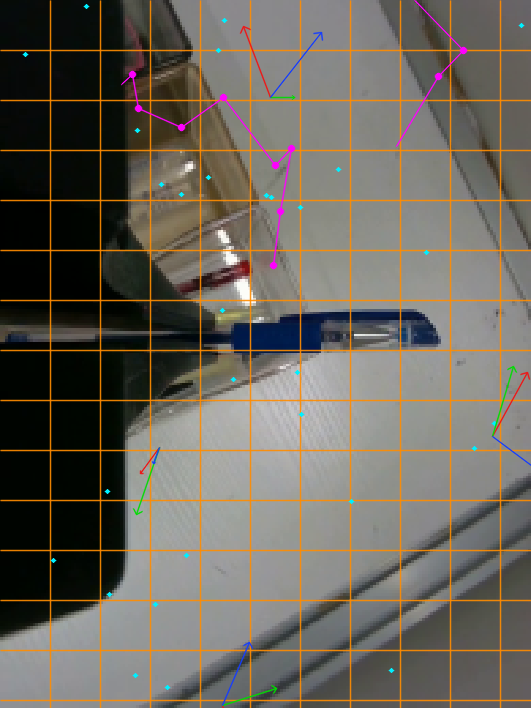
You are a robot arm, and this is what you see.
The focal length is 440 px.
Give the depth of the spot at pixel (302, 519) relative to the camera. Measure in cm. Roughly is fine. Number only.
28
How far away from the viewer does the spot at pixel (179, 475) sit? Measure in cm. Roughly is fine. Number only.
27
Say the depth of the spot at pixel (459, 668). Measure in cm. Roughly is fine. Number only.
27
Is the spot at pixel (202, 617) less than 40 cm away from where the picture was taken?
Yes
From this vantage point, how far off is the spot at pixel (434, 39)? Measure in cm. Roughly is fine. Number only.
31
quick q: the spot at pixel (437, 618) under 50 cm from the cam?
Yes
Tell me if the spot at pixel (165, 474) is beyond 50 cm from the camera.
No
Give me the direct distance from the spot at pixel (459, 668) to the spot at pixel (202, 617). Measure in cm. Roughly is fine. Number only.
16
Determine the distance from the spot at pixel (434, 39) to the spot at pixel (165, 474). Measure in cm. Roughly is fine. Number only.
35
